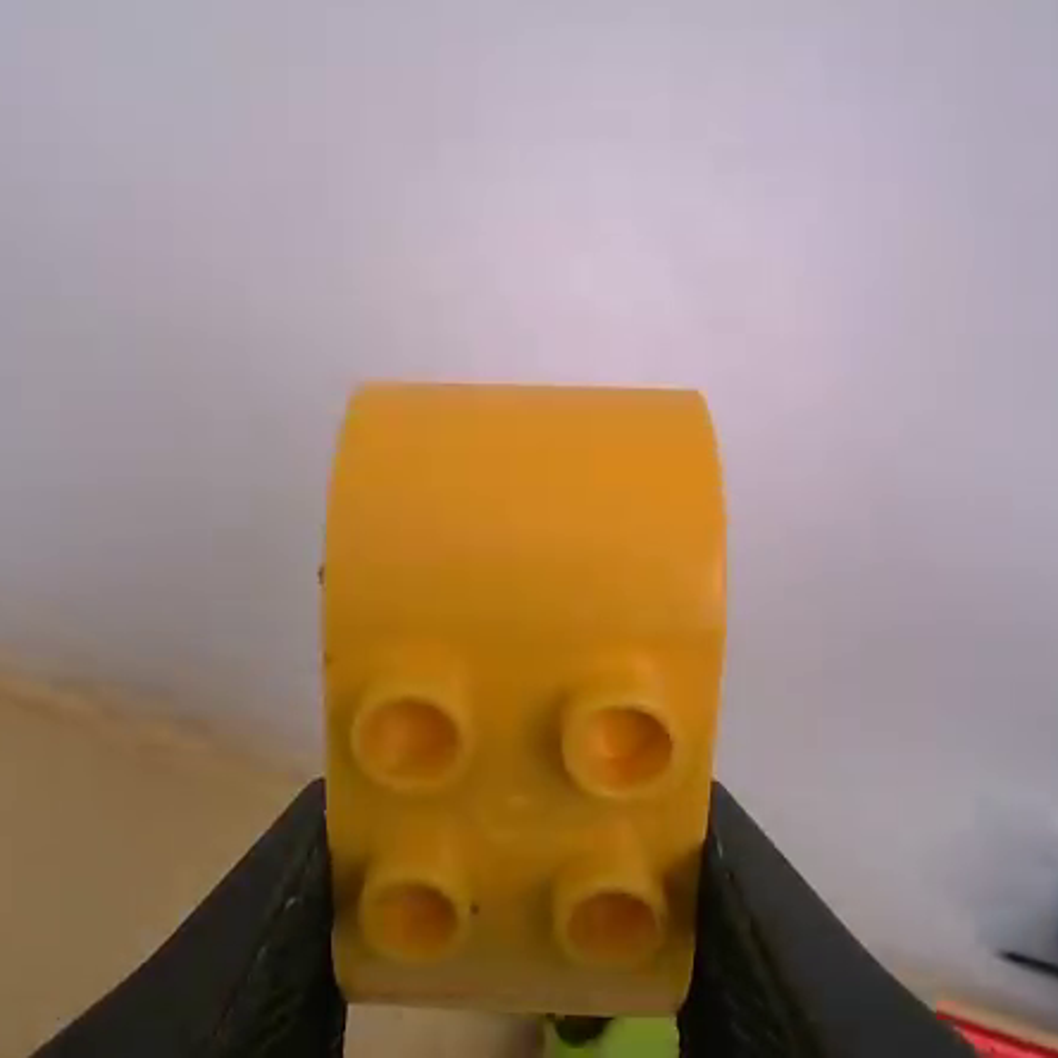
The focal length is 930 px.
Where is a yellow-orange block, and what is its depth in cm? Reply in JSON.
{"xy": [523, 534], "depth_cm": 6.8}
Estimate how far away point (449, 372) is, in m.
0.204
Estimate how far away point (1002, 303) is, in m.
0.222
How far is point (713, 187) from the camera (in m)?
0.210
